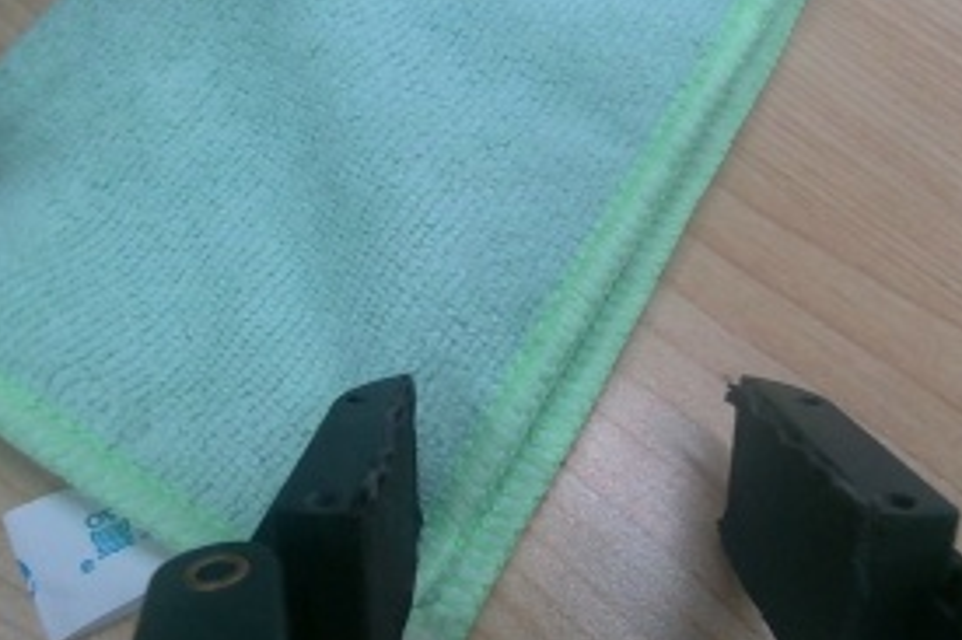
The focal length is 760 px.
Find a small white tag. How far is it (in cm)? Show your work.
Position in the image: (92, 561)
Edge pixels: (63, 491), (117, 617)
Apparent size = sqrt((117 - 63)^2 + (617 - 491)^2) = 137 px
Real size ≈ 1.8 cm
Depth = focal length * real size / apparent size = 760 * 1.8 / 137 = 10.0 cm
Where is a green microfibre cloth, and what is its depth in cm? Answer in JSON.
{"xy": [323, 183], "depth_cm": 11.6}
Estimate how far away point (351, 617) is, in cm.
6.9
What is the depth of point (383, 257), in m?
0.11
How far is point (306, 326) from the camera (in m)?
0.11
